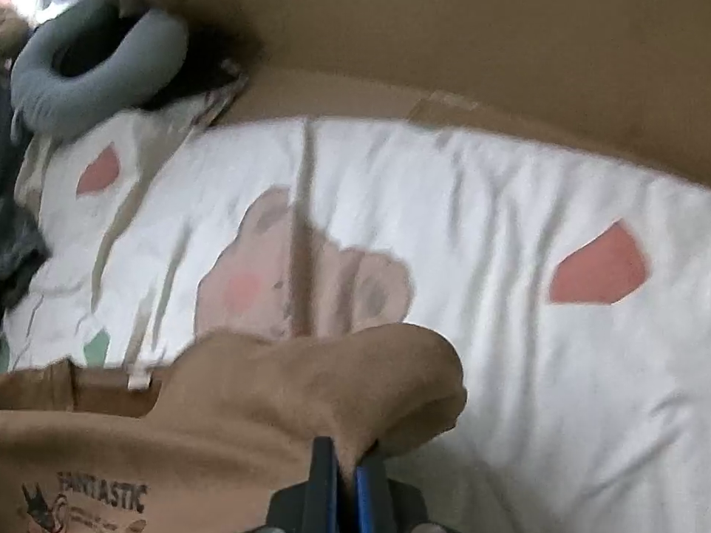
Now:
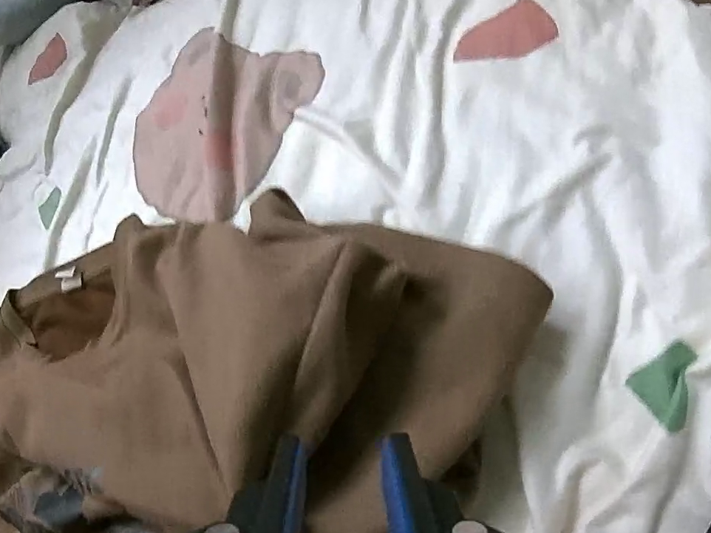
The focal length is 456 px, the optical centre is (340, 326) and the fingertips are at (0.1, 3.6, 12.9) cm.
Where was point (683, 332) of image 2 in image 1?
out of view
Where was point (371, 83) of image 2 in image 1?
[463, 315]
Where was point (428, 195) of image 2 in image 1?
[514, 463]
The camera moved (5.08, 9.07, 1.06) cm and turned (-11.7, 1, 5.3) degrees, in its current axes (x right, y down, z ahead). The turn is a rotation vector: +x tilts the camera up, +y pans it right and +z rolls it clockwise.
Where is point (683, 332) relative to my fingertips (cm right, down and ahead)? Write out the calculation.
In image 1: out of view, so can't triangulate
Depth by eye ≈ 17.4 cm
Right of the camera ≈ 16.5 cm
Down from the camera ≈ 0.3 cm
Offset = (right, down, depth) - fingertips = (16.5, 0.3, 17.4) - (0.1, 3.6, 12.9) = (16.4, -3.3, 4.5) cm
Would closing now pinch that exact spot? no
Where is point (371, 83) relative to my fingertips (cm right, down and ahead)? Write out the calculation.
In image 1: (463, 315)
Lens distortion: too large to triangulate
Depth by eye ≈ 27.4 cm
Right of the camera ≈ 2.1 cm
Down from the camera ≈ -16.3 cm
Offset = (right, down, depth) - fingertips = (2.1, -16.3, 27.4) - (0.1, 3.6, 12.9) = (2.0, -19.9, 14.5) cm
Would closing now pinch that exact spot? no
